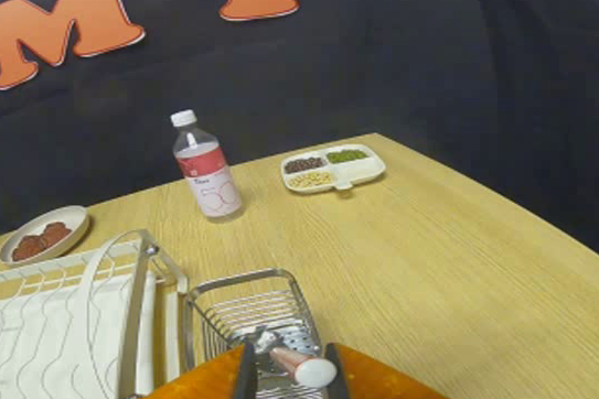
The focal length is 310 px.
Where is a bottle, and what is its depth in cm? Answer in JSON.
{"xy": [196, 144], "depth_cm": 39.4}
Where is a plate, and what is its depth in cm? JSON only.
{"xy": [353, 172], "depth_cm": 47.0}
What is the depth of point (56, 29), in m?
0.427
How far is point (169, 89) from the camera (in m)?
0.550
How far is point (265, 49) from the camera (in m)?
0.551
